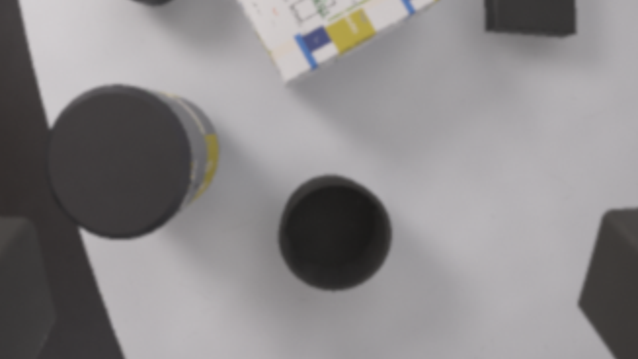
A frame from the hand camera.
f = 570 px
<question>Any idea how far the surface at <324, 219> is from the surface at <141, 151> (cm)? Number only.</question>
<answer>14.5</answer>
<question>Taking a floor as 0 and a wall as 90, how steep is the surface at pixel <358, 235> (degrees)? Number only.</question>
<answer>1</answer>
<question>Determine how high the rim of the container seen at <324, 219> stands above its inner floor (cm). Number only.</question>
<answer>3.8</answer>
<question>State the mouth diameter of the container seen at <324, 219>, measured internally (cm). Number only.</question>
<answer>5.9</answer>
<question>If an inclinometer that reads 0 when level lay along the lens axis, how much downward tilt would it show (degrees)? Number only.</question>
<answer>83</answer>
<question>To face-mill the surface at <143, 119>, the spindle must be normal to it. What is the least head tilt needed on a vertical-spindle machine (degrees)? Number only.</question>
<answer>0</answer>
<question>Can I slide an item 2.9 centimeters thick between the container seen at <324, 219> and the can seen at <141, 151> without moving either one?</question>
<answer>Yes</answer>
